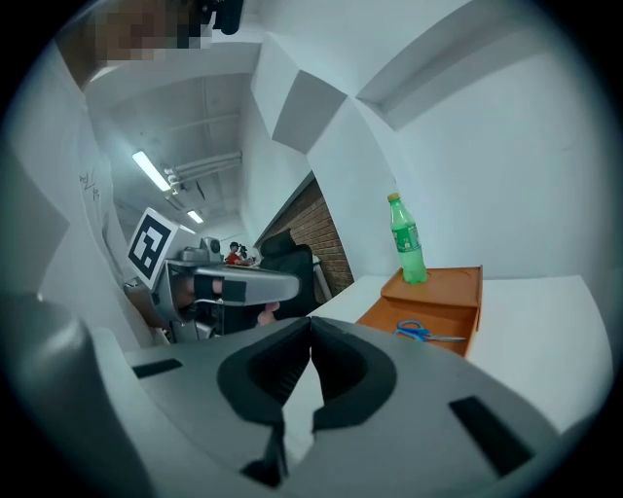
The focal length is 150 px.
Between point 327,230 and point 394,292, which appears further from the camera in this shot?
point 327,230

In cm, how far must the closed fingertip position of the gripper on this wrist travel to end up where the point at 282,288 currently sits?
4.2

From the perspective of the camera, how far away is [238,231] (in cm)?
496.0

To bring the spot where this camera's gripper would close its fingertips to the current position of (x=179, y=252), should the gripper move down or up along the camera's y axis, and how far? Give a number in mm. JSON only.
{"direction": "up", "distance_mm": 47}

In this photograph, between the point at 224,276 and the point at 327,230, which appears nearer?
the point at 224,276

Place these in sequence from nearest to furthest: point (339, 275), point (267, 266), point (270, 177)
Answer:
point (267, 266) < point (339, 275) < point (270, 177)

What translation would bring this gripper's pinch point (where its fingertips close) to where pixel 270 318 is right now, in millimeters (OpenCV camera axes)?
(-42, 34, 57)

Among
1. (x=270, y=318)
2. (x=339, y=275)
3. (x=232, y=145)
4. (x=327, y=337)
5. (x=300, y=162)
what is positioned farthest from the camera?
(x=232, y=145)

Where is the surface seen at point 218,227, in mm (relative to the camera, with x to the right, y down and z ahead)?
(-3316, -715, 4755)

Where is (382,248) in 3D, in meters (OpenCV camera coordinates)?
(0.293, 0.007, 0.566)

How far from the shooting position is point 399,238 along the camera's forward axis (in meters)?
0.33

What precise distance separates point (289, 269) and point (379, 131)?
93.7 cm

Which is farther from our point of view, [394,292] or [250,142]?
[250,142]

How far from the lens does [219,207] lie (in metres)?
4.42

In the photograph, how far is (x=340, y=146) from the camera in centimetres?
53.6

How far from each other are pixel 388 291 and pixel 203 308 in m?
0.41

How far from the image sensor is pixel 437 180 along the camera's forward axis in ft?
1.38

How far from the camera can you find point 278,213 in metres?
1.73

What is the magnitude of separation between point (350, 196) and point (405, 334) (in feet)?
1.77

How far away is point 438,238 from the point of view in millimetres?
492

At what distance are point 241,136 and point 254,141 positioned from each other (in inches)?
26.77

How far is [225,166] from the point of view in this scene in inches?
88.15

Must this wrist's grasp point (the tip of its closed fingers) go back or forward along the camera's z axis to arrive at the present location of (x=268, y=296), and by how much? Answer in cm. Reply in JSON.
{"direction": "forward", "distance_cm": 2.8}

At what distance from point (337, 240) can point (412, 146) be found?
805 mm

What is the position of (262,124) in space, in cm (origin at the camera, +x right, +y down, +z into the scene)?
(-47.8, -122.1, 116.2)

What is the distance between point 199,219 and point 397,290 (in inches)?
223.49

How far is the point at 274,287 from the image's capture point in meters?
0.14
